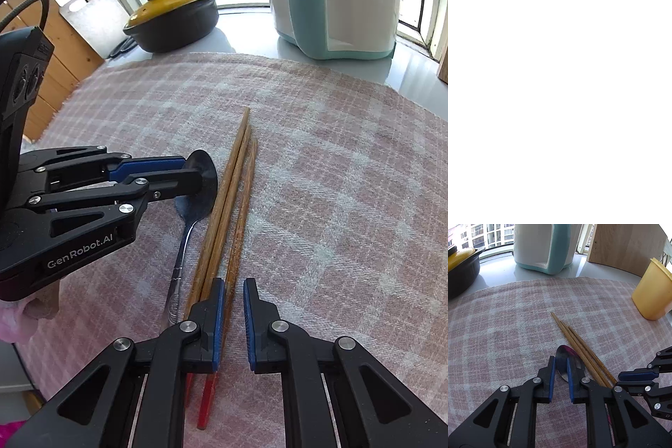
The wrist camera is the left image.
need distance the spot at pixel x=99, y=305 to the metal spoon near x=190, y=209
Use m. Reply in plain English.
Measured in 3D, the distance from the spot at pixel x=99, y=305 to the metal spoon near x=190, y=209 is 0.116 m.

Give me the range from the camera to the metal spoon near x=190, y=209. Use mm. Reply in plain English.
The z-distance from the camera to the metal spoon near x=190, y=209 is 152 mm.

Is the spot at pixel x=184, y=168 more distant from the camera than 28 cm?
no

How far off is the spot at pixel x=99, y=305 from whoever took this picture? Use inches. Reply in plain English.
Measured from the camera, the spot at pixel x=99, y=305 is 6.1 in away.

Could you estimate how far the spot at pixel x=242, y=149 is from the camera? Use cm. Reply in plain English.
The spot at pixel x=242, y=149 sits 15.4 cm from the camera.

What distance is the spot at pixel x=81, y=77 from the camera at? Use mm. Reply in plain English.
The spot at pixel x=81, y=77 lies at roughly 350 mm from the camera.

